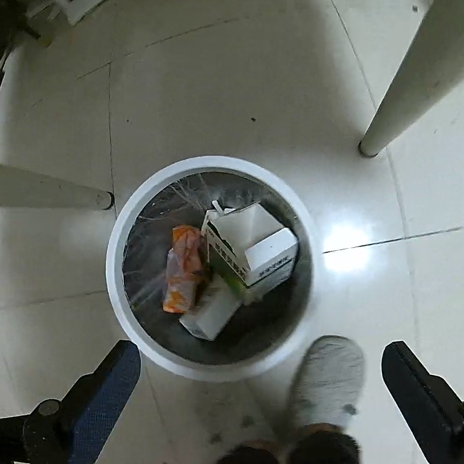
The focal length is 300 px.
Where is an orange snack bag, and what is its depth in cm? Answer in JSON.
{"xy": [185, 265], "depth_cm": 35.5}
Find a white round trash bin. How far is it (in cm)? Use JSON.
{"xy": [204, 186], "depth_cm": 36.0}
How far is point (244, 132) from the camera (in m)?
0.508
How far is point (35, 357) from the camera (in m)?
0.616
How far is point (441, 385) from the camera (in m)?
0.079
